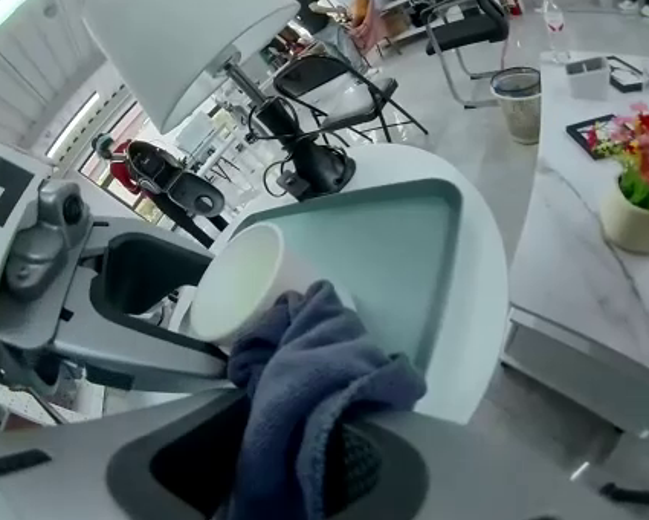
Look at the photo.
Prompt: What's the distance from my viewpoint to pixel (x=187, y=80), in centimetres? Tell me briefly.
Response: The camera sees pixel (x=187, y=80) at a depth of 13.8 cm.

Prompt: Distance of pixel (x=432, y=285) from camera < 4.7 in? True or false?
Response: false

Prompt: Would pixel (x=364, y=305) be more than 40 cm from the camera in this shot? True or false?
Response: false

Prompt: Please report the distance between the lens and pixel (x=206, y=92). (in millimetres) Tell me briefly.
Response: The depth of pixel (x=206, y=92) is 223 mm.

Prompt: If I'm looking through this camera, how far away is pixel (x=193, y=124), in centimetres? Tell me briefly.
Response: Pixel (x=193, y=124) appears at a camera distance of 199.0 cm.

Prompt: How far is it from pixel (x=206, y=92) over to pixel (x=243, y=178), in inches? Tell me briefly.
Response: From pixel (x=206, y=92) to pixel (x=243, y=178) it is 130.0 in.

